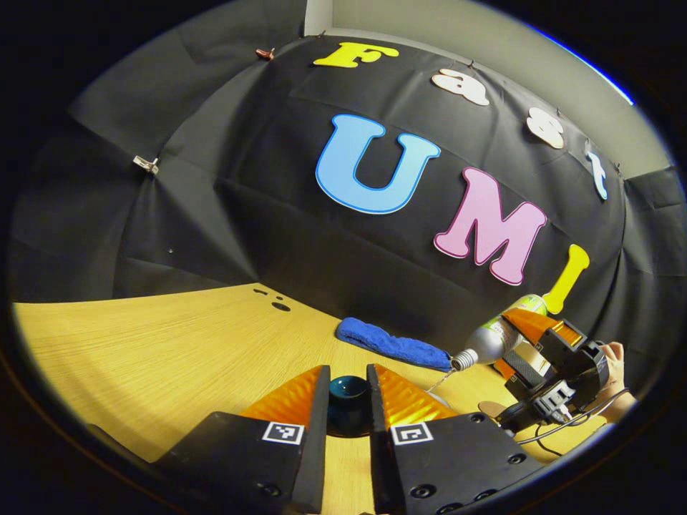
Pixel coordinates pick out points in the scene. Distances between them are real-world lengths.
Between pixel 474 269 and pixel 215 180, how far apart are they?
0.852 m

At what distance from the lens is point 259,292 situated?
2.081ft

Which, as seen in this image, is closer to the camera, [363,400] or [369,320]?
[363,400]

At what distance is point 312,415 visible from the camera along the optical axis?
7.6cm

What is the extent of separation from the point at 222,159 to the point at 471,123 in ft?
2.801

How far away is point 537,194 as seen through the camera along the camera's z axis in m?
0.574

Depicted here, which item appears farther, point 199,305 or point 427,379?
point 427,379

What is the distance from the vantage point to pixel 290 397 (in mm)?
93

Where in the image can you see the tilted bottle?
[491, 336]

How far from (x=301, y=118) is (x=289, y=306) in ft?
2.210

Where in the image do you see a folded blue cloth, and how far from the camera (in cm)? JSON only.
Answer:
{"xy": [393, 345], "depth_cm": 55.4}

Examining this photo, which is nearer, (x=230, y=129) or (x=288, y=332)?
(x=288, y=332)

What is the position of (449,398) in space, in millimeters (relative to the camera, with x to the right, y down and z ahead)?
(202, 304, 325)

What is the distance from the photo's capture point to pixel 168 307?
28.9cm

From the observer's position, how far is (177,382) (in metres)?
0.152

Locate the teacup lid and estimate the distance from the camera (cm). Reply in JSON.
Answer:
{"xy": [348, 399], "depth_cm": 10.1}

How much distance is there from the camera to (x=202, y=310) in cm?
35.0

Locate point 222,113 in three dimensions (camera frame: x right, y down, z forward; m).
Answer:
(-0.393, -0.534, 0.525)

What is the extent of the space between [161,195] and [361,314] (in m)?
0.727

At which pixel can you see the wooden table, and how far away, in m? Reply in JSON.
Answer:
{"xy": [164, 350], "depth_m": 0.186}

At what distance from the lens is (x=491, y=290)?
603 millimetres
